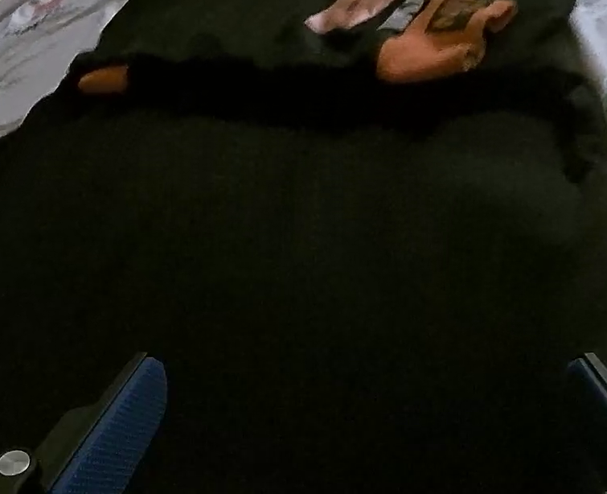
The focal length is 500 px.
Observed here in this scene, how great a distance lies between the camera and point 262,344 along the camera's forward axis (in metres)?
0.17

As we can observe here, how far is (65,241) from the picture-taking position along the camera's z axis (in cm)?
24.2

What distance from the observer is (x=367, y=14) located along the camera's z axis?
282 mm

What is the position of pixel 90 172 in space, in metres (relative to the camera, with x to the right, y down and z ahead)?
(-0.128, -0.042, 0.272)

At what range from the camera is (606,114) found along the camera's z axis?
0.604 feet

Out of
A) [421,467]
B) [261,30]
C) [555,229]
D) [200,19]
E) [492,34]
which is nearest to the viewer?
[421,467]

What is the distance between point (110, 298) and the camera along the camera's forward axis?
0.21 metres

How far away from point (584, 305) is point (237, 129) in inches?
7.45

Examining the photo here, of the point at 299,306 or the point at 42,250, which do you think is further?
the point at 42,250

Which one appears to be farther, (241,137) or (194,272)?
(241,137)

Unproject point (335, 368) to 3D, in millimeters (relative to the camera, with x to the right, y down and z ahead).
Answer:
(10, 41, 161)

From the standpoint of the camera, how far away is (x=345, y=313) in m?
0.17

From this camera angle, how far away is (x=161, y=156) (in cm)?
25.9

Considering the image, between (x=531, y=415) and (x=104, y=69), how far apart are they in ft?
1.11

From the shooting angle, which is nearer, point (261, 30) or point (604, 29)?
point (604, 29)

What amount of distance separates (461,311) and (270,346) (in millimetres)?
68

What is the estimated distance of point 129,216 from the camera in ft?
0.78

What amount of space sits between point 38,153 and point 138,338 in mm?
193

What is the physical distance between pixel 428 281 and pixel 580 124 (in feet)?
0.34

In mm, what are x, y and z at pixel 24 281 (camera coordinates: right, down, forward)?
(-151, 20, 235)

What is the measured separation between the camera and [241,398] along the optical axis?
0.541 ft

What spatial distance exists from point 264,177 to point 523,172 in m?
0.12

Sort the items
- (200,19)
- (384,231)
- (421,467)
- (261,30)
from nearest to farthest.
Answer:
(421,467), (384,231), (261,30), (200,19)
